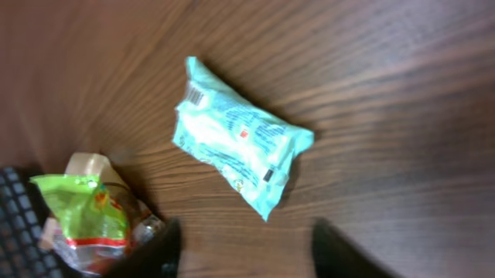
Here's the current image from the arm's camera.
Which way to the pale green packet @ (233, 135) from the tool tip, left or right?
Left
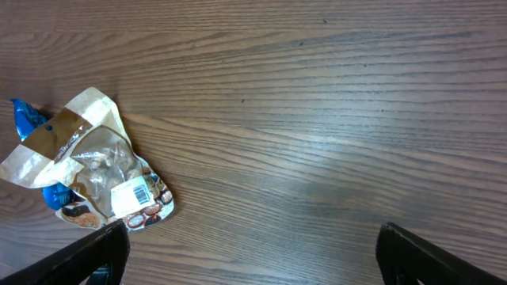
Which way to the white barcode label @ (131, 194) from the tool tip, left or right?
Left
